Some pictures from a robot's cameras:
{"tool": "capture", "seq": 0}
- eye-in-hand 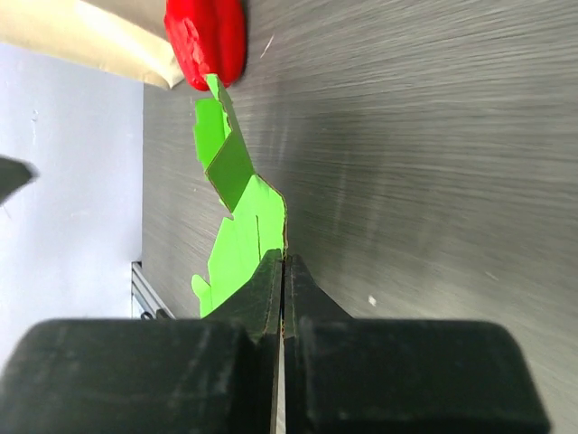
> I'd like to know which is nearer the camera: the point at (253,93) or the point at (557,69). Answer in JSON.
{"result": "point at (557,69)"}
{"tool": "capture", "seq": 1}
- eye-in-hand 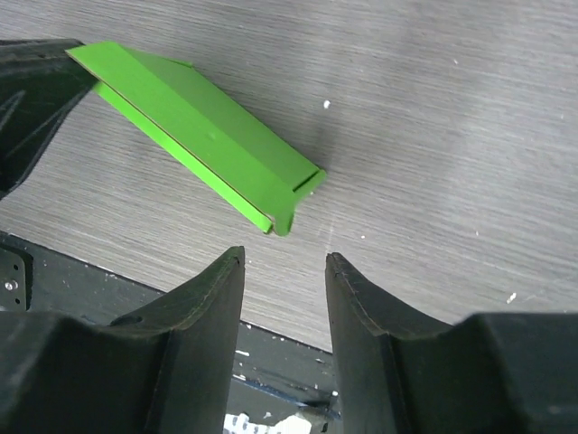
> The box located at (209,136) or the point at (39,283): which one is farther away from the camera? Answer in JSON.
{"result": "point at (39,283)"}
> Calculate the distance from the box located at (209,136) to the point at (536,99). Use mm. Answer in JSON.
{"result_mm": 191}
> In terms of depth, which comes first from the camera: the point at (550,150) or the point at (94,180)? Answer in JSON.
{"result": "point at (550,150)"}
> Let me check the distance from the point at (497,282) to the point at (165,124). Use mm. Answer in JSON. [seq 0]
{"result_mm": 521}
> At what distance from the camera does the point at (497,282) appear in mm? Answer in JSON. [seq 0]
{"result_mm": 173}
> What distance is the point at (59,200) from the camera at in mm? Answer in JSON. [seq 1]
{"result_mm": 317}
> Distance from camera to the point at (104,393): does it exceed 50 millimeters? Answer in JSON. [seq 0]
{"result": false}
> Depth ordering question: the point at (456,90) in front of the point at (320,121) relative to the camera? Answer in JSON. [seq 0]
{"result": true}
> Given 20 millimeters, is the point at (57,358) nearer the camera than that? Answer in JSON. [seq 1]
{"result": false}
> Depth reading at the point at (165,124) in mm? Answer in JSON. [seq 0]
{"result_mm": 560}
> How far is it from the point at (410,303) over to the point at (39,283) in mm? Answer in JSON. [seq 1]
{"result_mm": 356}
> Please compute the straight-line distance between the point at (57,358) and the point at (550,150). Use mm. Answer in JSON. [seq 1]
{"result_mm": 260}
